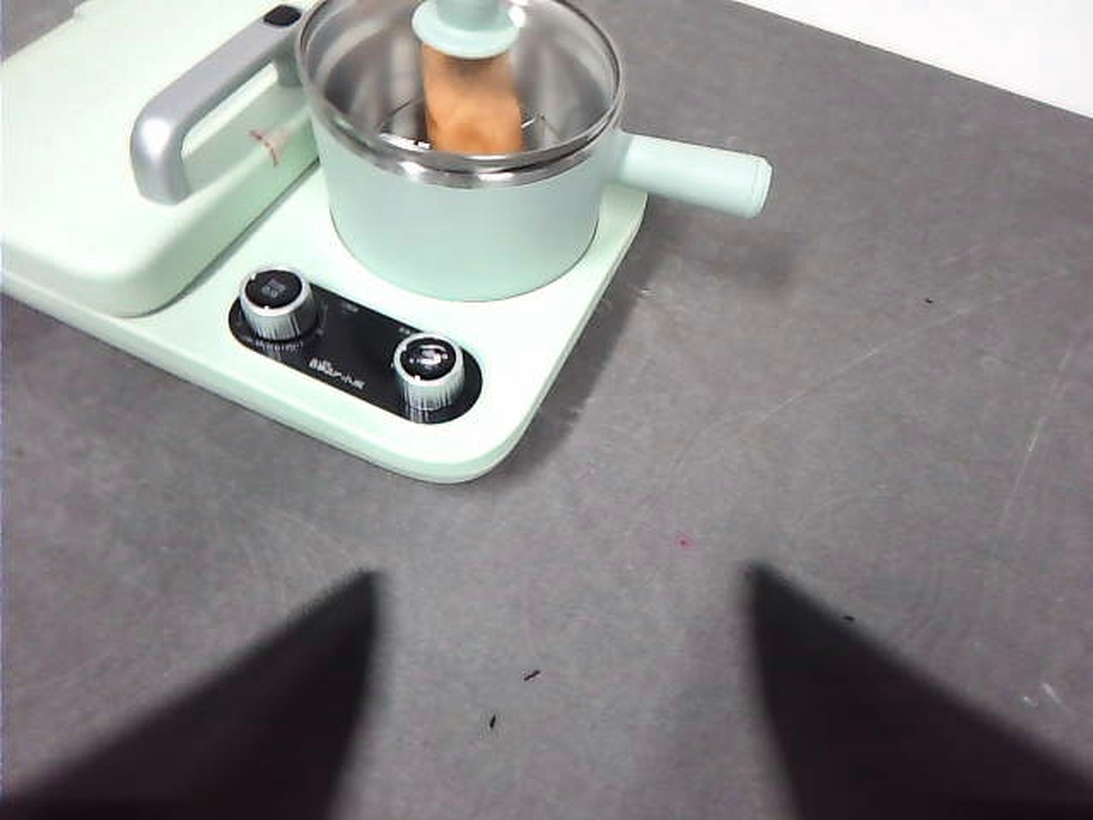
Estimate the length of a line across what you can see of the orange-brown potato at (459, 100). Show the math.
Physical size ≈ 4.7 cm
Edge pixels: (425, 103), (519, 96)
Size in the image = √((519 - 425)² + (103 - 96)²) = 94 px
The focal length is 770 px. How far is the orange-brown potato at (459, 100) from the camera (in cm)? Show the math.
Distance = focal length × physical size / size in the image = 770 × 4.7 / 94 = 38.5 cm
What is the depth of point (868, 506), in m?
0.431
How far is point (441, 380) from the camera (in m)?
0.361
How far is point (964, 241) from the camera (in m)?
0.560
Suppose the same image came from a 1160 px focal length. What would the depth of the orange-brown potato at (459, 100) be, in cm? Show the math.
Distance = focal length × physical size / size in the image = 1160 × 4.7 / 94 = 58.0 cm
